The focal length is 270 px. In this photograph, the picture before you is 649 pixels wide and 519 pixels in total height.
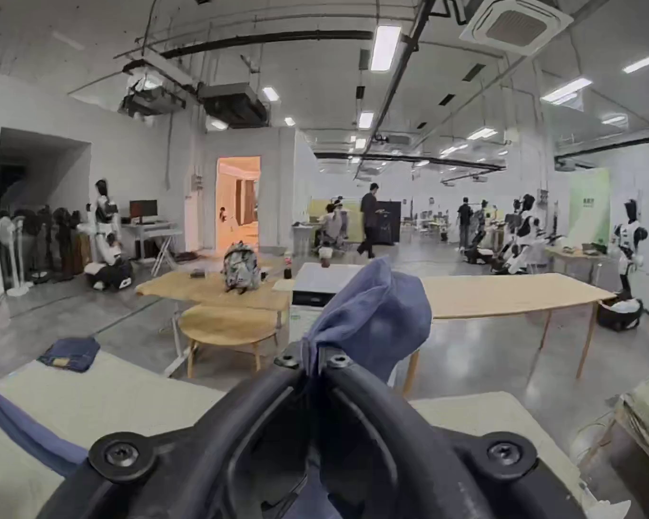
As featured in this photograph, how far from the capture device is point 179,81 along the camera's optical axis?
3537 millimetres

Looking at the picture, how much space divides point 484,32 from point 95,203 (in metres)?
5.340

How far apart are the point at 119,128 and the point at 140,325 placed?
14.058 ft

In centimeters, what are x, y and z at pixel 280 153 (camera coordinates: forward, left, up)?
(602.1, 102.9, 250.2)

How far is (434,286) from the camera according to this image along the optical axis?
1762 millimetres

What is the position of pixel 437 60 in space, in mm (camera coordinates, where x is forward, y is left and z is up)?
(5357, -3078, 5082)

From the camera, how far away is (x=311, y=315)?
1370mm

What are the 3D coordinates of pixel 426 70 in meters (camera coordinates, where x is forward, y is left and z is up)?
(5.989, -2.971, 5.189)

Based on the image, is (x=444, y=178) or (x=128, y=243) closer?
(x=128, y=243)

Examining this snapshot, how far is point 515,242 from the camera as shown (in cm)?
353.0

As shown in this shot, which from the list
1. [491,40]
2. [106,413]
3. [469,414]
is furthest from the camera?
[491,40]

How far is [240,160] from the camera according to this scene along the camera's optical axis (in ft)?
21.081

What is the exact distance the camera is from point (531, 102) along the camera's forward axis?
453.9 centimetres

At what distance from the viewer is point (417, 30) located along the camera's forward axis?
8.496 ft

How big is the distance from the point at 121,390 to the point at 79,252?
4.400 meters

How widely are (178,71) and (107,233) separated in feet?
9.180

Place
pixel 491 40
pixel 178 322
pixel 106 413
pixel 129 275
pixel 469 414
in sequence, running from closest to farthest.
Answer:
pixel 106 413 < pixel 469 414 < pixel 178 322 < pixel 491 40 < pixel 129 275

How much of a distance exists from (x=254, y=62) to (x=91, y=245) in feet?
20.225

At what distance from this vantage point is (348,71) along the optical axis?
647.7cm

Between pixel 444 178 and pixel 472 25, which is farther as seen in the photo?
pixel 444 178

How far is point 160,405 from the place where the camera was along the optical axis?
2.494 feet

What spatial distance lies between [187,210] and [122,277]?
2.916 meters

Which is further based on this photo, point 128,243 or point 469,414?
point 128,243
